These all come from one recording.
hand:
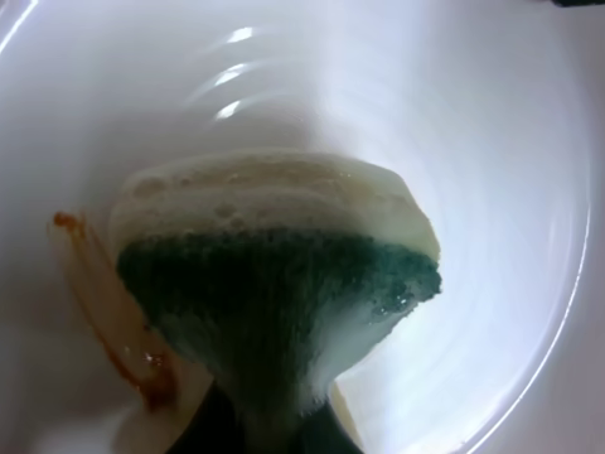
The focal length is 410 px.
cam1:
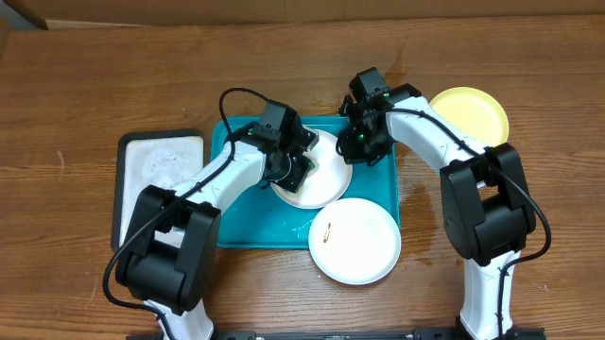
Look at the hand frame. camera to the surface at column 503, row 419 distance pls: From the lens, the surface at column 503, row 419 is about 12.8 centimeters away.
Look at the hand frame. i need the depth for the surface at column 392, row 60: The surface at column 392, row 60 lies at roughly 10.1 centimeters from the camera.
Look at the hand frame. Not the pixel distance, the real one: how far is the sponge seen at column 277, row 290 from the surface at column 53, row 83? Measured point to point, the sponge seen at column 277, row 290 and the surface at column 53, row 83 are 6.2 centimeters apart.
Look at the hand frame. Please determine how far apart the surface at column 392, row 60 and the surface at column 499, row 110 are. The distance of the surface at column 392, row 60 from the surface at column 499, row 110 is about 3.3 centimeters.
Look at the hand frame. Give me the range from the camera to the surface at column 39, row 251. As far as I can tell, the surface at column 39, row 251 is 8.3 centimeters from the camera.
